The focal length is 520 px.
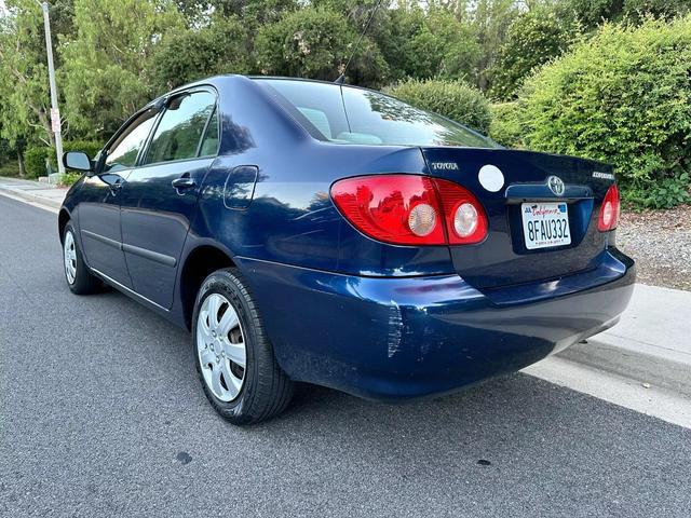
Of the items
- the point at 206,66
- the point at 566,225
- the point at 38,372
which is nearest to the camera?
the point at 566,225

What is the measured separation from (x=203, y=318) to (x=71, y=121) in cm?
2237

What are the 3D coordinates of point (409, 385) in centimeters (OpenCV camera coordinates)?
(22, 43, 177)

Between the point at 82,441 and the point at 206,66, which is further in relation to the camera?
the point at 206,66

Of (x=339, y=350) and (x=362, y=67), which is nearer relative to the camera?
(x=339, y=350)

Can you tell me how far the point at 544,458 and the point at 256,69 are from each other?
19271 mm

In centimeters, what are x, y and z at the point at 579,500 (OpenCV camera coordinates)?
(85, 87, 190)

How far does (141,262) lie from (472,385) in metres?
2.12

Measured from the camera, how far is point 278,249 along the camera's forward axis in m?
2.03

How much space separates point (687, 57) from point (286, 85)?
5451mm

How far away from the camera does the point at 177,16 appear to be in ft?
65.2

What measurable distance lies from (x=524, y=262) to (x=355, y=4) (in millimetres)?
22115

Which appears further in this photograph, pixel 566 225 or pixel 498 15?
pixel 498 15

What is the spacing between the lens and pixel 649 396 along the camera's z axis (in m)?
2.74

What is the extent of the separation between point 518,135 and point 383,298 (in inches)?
299

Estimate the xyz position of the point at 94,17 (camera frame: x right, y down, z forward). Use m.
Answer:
(-9.24, -8.88, 19.33)

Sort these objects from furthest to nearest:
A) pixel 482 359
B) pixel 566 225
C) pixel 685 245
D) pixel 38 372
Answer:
pixel 685 245
pixel 38 372
pixel 566 225
pixel 482 359

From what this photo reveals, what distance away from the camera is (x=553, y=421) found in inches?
97.4

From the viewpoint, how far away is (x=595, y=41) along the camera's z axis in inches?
283

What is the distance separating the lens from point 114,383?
2.88 m

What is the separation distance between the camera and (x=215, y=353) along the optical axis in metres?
2.48

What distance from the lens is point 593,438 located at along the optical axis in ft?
7.63

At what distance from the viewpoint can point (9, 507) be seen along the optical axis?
6.10ft
